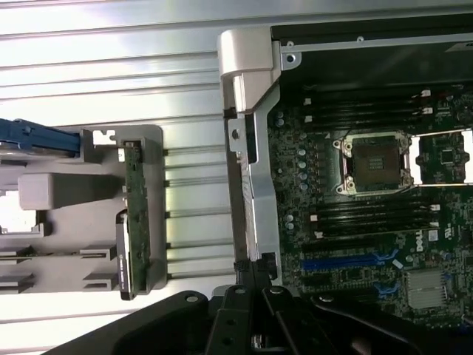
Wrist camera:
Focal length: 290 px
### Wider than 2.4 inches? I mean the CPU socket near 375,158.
yes

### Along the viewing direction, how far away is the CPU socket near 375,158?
13.9 inches

